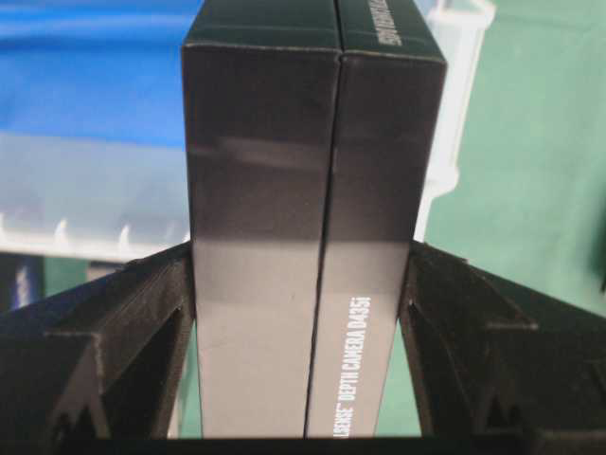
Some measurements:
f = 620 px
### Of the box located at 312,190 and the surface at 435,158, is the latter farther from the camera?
Yes

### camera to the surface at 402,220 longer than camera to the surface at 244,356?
No

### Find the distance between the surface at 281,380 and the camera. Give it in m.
0.161

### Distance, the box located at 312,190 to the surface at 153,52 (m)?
0.294

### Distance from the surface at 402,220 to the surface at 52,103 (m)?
0.326

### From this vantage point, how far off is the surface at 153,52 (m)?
0.381

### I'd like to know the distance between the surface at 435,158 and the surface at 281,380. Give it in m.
0.155

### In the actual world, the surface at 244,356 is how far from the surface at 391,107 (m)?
0.076

